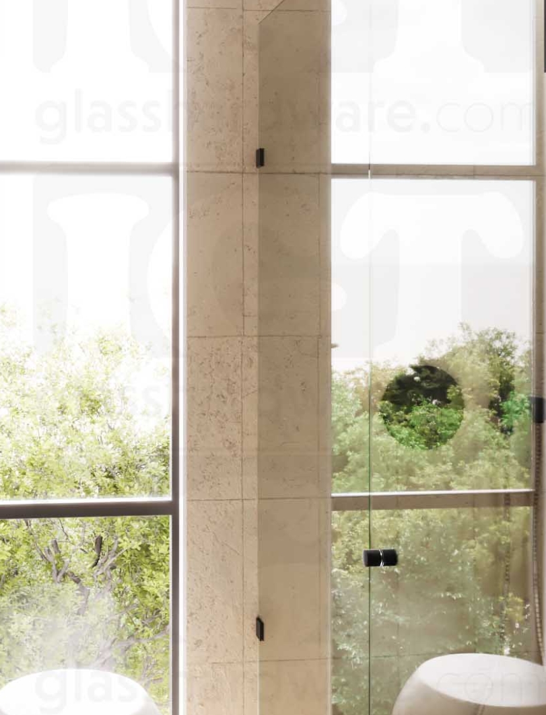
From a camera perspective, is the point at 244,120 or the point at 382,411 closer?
the point at 382,411

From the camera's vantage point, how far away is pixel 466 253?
1699 mm

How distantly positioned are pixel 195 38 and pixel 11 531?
4.87 feet

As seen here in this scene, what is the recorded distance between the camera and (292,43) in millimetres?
2765

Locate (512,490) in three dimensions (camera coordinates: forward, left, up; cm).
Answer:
(151, -32, -19)

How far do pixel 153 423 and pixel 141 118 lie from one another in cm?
87

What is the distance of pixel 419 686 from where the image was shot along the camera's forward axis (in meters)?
1.86

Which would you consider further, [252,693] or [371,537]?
[252,693]

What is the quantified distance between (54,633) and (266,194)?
4.53ft

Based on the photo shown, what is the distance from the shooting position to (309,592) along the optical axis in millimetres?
2606

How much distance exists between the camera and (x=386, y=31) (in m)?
2.06

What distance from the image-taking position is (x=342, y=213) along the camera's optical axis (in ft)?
7.77

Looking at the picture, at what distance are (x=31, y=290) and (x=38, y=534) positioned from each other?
0.70 metres

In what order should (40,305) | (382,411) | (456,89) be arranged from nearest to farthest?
1. (456,89)
2. (382,411)
3. (40,305)

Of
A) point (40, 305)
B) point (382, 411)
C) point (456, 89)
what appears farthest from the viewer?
point (40, 305)

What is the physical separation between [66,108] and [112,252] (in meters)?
0.42

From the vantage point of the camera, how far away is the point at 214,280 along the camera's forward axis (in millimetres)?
3057

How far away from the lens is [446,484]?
1.78 metres

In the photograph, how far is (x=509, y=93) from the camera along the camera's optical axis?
152 centimetres

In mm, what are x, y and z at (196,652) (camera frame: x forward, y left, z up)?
(3029, 219, -854)

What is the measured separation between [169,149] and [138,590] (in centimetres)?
128

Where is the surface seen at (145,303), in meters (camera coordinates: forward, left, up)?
(3.07, 0.37, 0.16)
